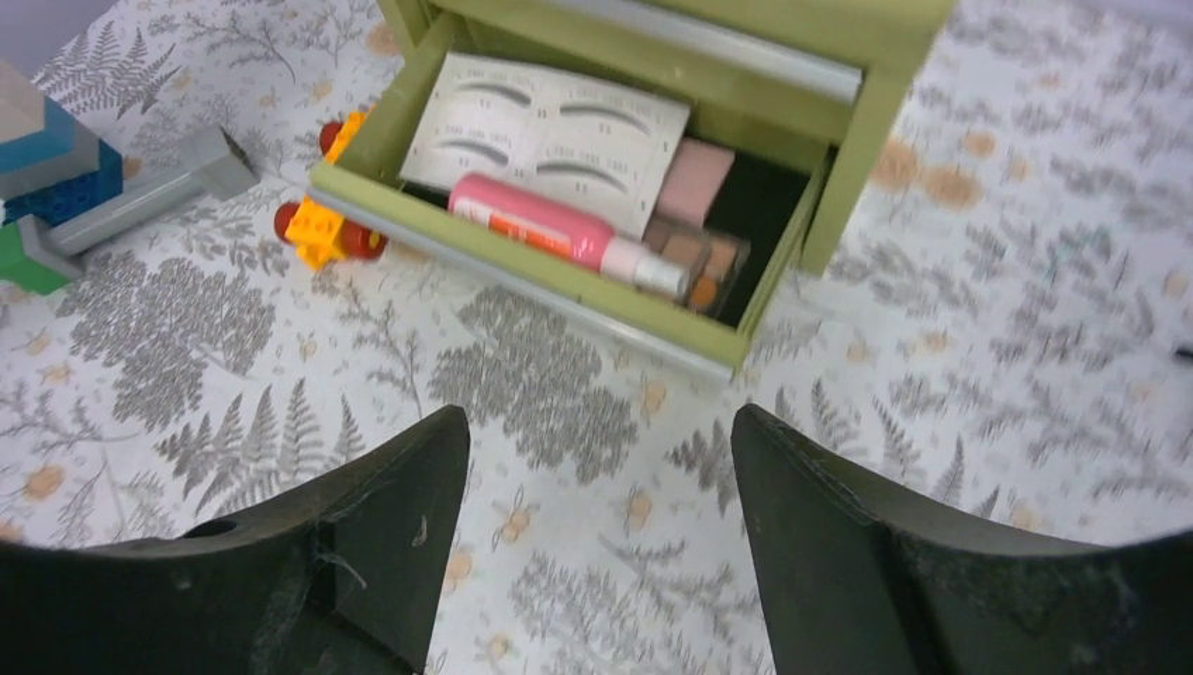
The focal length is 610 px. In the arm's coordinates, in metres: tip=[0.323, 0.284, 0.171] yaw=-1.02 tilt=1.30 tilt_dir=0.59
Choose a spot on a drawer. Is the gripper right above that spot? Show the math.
Drawer: at (743, 104)
Where the gripper would land: (641, 519)
Gap right in the image ≈ 0.058 m
Gap up in the image ≈ 0.172 m
Image right, in the arm's axes = (cos(yaw), sin(yaw)) = (cos(-1.02), sin(-1.02)) = (0.523, -0.852)
Image up, in the arm's axes = (-sin(yaw), cos(yaw)) = (0.852, 0.523)
Move = gap right · image right + gap up · image up = 0.058 · (0.523, -0.852) + 0.172 · (0.852, 0.523) = (0.177, 0.041) m
Goal = tip + move = (0.323, 0.284) + (0.177, 0.041) = (0.500, 0.325) m
Distance to move = √(0.177² + 0.041²) = 0.182 m
Lined up (within 0.02 m)? 0.182 ≥ 0.02, so no
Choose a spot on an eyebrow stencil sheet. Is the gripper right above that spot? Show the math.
Eyebrow stencil sheet: at (553, 130)
Where the gripper would land: (641, 519)
Gap right in the image ≈ -0.039 m
Gap up in the image ≈ 0.195 m
Image right, in the arm's axes = (cos(yaw), sin(yaw)) = (cos(-1.02), sin(-1.02)) = (0.523, -0.852)
Image up, in the arm's axes = (-sin(yaw), cos(yaw)) = (0.852, 0.523)
Move = gap right · image right + gap up · image up = -0.039 · (0.523, -0.852) + 0.195 · (0.852, 0.523) = (0.146, 0.135) m
Goal = tip + move = (0.323, 0.284) + (0.146, 0.135) = (0.469, 0.419) m
Distance to move = √(0.146² + 0.135²) = 0.199 m
Lined up (within 0.02 m)? 0.199 ≥ 0.02, so no
